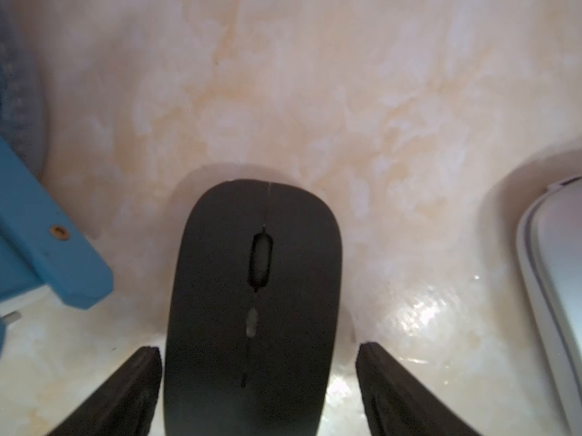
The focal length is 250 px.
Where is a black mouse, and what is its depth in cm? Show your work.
Pixel: (257, 285)
Edge pixels: (170, 309), (335, 329)
Apparent span = √((335 − 170)² + (329 − 309)²) = 166 px
Real span ≈ 5.7 cm
Distance from the camera = focal length × real span ÷ apparent span = 250 × 5.7 ÷ 166 = 8.6 cm
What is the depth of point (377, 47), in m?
0.096
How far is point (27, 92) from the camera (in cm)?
9.8
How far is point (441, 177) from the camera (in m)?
0.098
